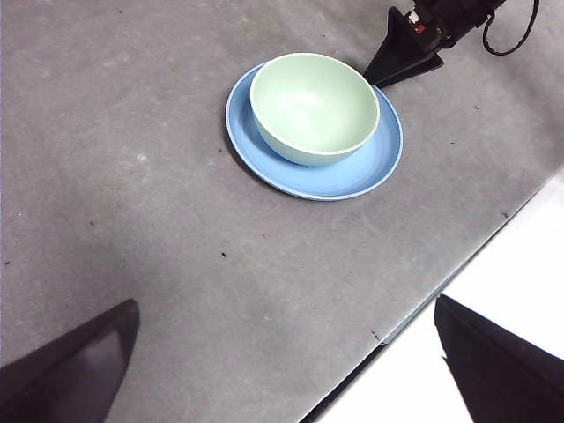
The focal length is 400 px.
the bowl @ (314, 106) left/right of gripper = right
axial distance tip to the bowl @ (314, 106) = 39.1 cm
